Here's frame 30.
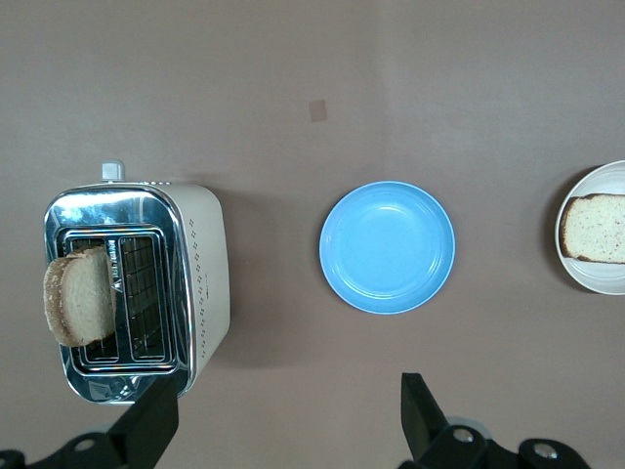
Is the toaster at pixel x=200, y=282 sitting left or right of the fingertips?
Left
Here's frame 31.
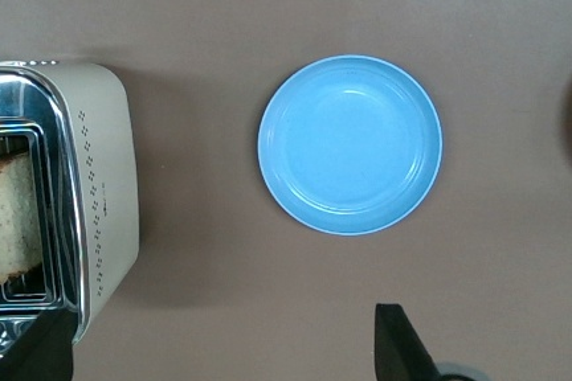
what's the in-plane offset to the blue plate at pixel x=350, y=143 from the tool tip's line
Right: 112 mm and up: 2 mm
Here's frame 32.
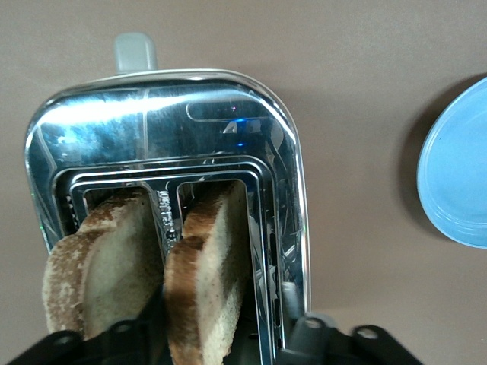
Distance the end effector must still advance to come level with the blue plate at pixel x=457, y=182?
171 mm
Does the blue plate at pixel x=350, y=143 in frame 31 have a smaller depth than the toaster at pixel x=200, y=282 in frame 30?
No
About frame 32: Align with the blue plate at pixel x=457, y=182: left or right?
Right
